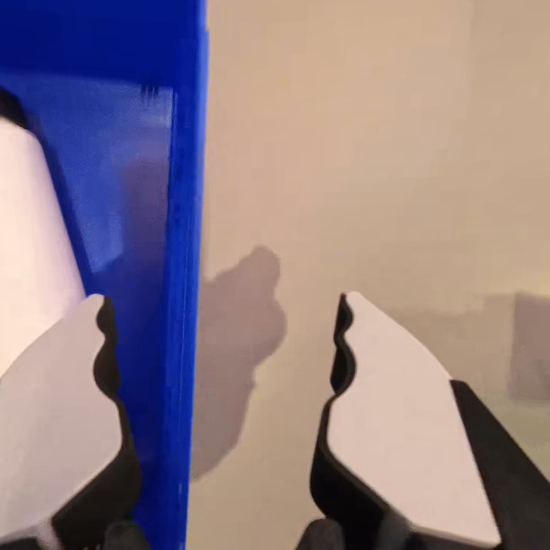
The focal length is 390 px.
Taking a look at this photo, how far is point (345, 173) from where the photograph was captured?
0.282 m

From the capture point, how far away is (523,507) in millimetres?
65

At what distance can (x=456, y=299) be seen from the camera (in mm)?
301

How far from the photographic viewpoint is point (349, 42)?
28.5cm

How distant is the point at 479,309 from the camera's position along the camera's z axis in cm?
33.0

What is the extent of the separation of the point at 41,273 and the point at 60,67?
0.129 meters

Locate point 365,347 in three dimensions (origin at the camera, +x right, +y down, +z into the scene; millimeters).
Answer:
(22, 20, 103)

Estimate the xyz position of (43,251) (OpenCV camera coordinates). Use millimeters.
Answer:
(-110, -10, 174)

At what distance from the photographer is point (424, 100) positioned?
298 millimetres

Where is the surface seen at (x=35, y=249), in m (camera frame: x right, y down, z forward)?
(-0.112, -0.011, 0.171)

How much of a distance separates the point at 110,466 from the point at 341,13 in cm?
30.6

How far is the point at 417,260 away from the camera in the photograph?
0.966ft

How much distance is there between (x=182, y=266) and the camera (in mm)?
167

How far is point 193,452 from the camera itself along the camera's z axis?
250mm
